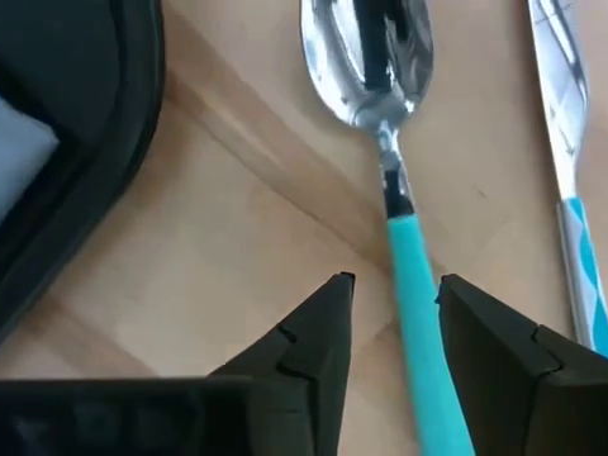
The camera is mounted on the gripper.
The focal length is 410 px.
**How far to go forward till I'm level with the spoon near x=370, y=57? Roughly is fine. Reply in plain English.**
Counting only the direction the gripper points, the spoon near x=370, y=57 is ahead of the jaw tips by 4cm.

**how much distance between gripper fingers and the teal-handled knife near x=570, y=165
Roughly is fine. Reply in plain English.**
The teal-handled knife near x=570, y=165 is located 7cm from the end effector's fingertips.

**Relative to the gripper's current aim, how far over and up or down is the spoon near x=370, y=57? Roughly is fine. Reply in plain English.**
The sideways and vertical offset from the gripper's axis to the spoon near x=370, y=57 is 1cm to the left and 6cm up.

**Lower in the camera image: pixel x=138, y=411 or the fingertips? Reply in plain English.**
Pixel x=138, y=411 is lower in the camera image.

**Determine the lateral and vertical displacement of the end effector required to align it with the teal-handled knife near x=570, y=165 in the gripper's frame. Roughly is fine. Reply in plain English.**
The in-plane displacement from the gripper axis to the teal-handled knife near x=570, y=165 amounts to 6cm to the right and 3cm up.

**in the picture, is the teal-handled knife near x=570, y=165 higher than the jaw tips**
Yes.

